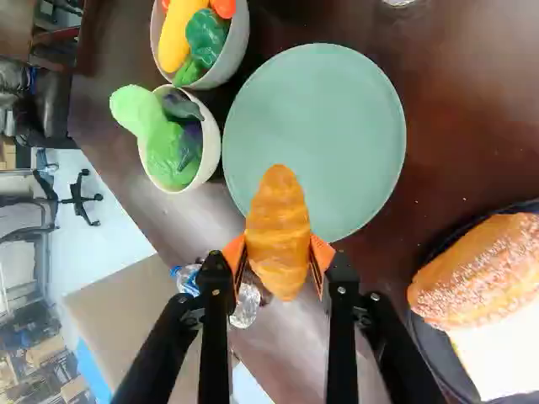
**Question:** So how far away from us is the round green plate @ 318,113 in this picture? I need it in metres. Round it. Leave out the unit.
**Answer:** 0.26

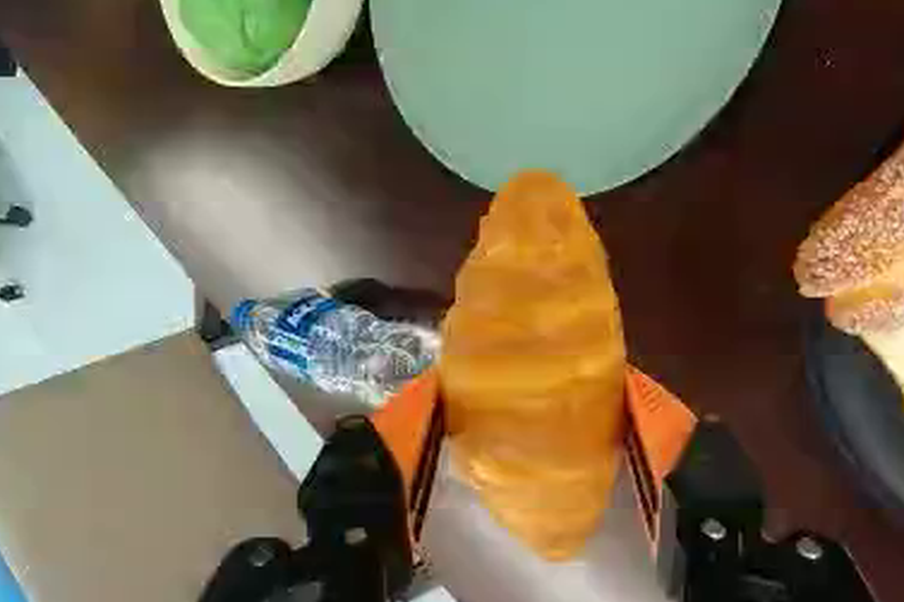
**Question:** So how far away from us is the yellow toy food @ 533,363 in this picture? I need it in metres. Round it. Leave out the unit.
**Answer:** 0.16

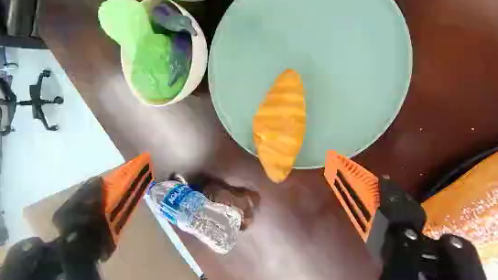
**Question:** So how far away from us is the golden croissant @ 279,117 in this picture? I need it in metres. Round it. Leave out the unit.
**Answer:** 0.26

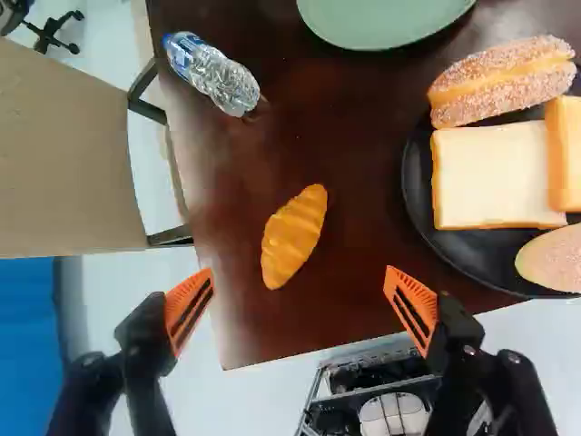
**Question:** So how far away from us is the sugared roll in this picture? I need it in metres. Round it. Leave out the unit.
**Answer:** 0.18

